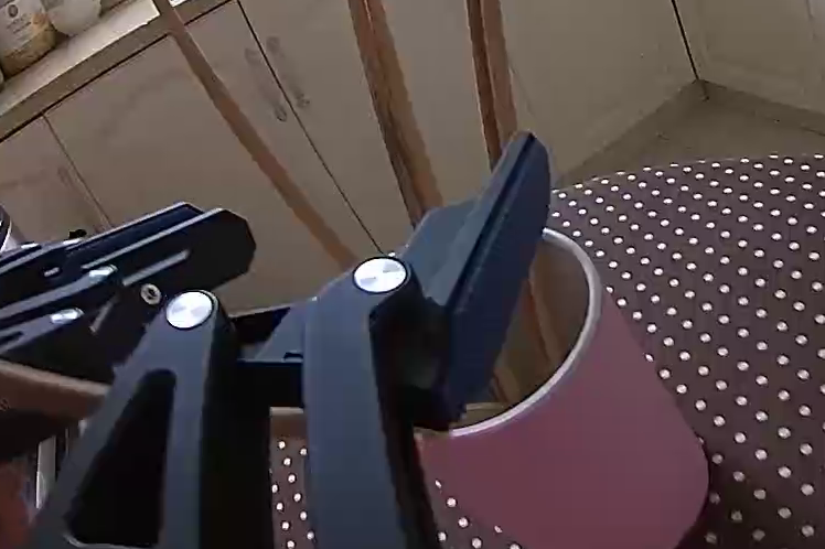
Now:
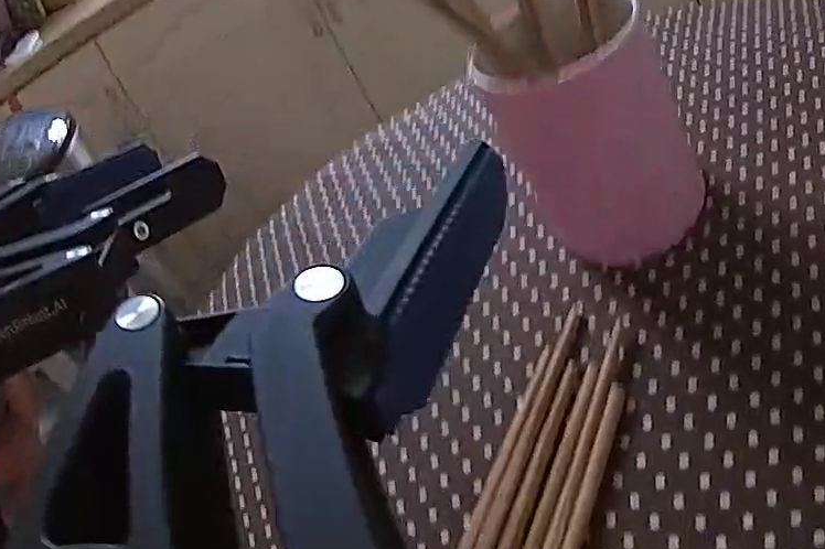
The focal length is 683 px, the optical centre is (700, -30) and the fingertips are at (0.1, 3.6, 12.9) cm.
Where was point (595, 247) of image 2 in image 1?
out of view
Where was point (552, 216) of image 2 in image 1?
[508, 519]
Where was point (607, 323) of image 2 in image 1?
out of view
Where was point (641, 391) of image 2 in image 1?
out of view
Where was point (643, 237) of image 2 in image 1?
[626, 548]
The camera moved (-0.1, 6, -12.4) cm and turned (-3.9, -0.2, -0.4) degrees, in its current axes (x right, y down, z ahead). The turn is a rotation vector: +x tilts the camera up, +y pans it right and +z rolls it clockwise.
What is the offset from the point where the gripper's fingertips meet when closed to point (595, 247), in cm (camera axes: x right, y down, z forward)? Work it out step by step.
Match in image 1: out of view, so can't triangulate
Depth by eye: about 30.1 cm
Right of the camera: about -5.0 cm
Down from the camera: about 13.1 cm
From the fingertips = (right, down, depth) - fingertips = (-5.0, 13.1, 30.1) - (0.1, 3.6, 12.9) = (-5.1, 9.5, 17.2) cm
If I closed now, would that point be between the fingertips? no
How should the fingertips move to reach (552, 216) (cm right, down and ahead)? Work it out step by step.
Match in image 1: (508, 519)
Lens distortion: too large to triangulate
Depth by eye: about 30.5 cm
Right of the camera: about -7.1 cm
Down from the camera: about 11.7 cm
From the fingertips = (right, down, depth) - fingertips = (-7.1, 11.7, 30.5) - (0.1, 3.6, 12.9) = (-7.2, 8.1, 17.6) cm
If I closed now, would that point be between the fingertips? no
